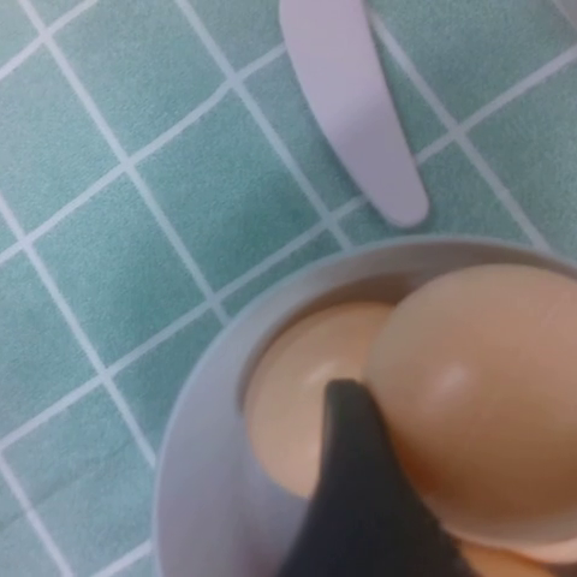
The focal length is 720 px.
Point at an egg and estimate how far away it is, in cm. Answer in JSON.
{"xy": [491, 366], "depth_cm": 10.5}
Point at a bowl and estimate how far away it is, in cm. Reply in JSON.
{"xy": [226, 522], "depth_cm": 18.2}
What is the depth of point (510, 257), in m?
0.15
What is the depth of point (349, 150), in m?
0.19
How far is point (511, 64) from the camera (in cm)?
18.4
